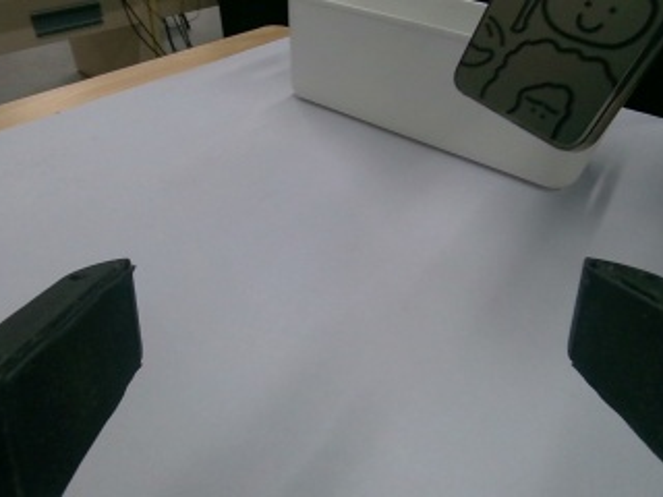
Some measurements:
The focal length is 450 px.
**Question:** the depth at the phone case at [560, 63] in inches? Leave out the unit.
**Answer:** 7.3

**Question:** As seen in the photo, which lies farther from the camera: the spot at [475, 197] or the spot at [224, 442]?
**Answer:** spot at [475, 197]

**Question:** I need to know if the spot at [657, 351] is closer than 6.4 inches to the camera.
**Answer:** Yes.

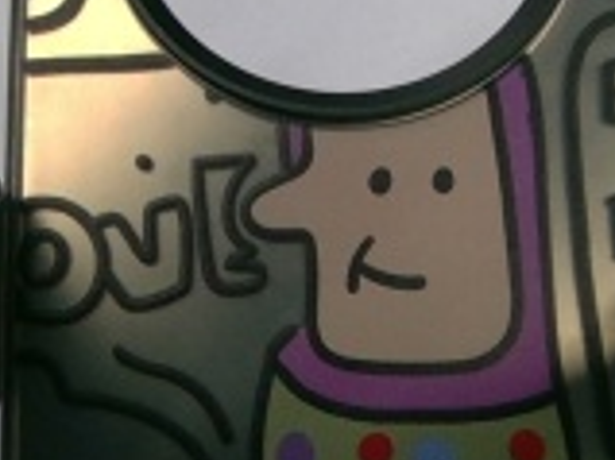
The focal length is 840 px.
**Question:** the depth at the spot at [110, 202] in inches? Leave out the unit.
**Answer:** 3.4

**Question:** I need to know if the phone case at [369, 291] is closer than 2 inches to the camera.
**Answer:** No.

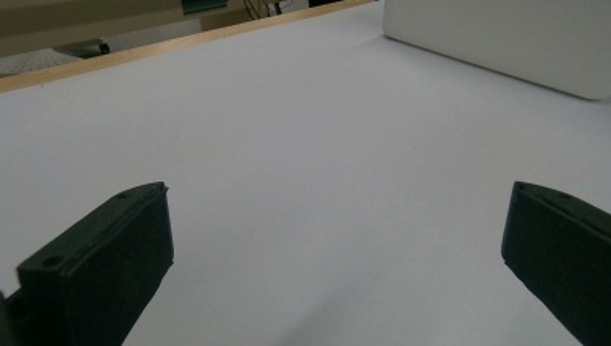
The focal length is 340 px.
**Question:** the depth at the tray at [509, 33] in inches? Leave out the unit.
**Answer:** 13.8

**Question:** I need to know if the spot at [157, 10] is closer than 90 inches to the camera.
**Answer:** Yes.

